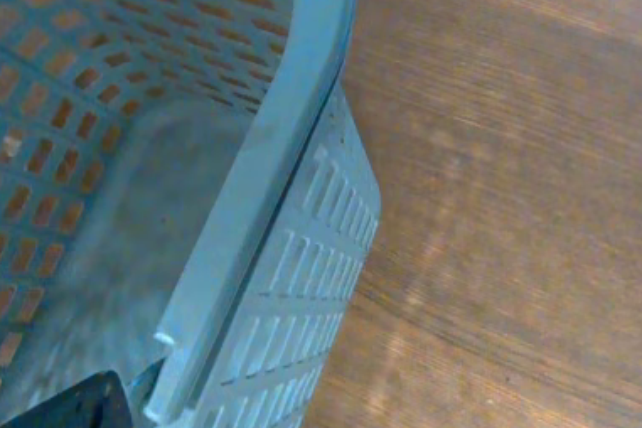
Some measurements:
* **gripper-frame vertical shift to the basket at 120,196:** down by 11.6 cm
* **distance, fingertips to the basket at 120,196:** 41.5 cm
